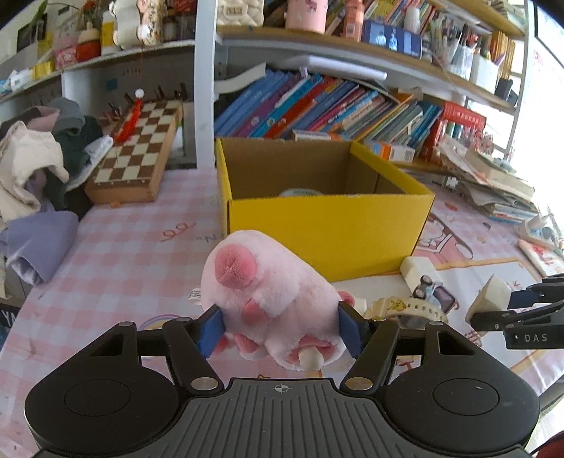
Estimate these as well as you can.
Q1. The spot at (x=327, y=339) is less than 300 mm from camera, true? Write 1 for yes and 0 for no.
A1. 1

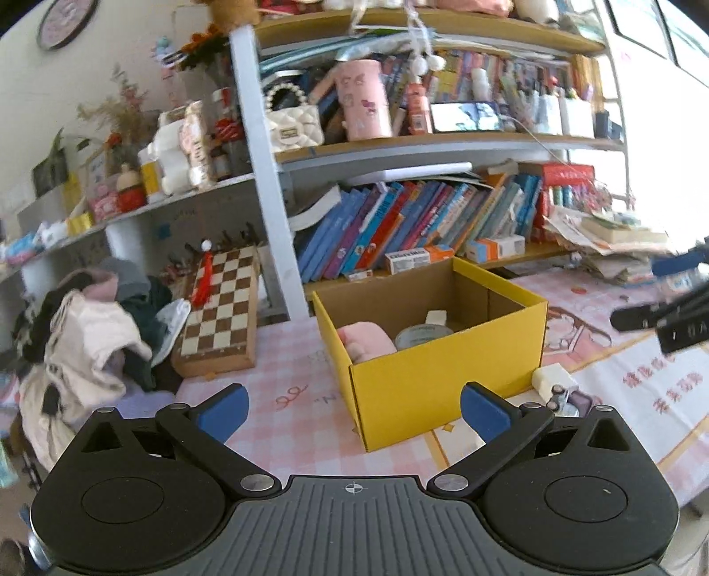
Q2. The spot at (x=415, y=275) is less than 200 mm from camera, true? Write 1 for yes and 0 for no.
A2. 0

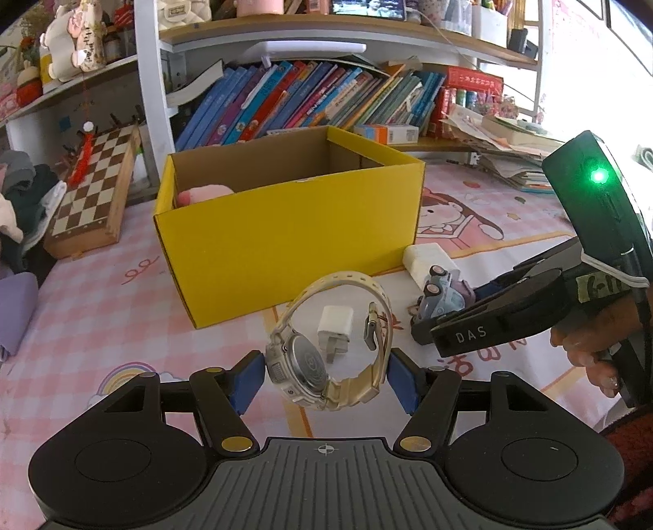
Q3. The spot at (x=460, y=452) is less than 90 mm from camera, true? Write 1 for yes and 0 for no.
A3. 1

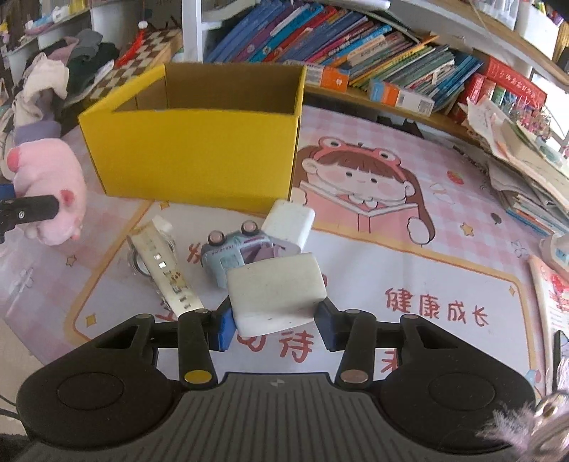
Q4. The spot at (x=181, y=340) is less than 140 mm from camera, true? Write 1 for yes and 0 for no.
A4. 1

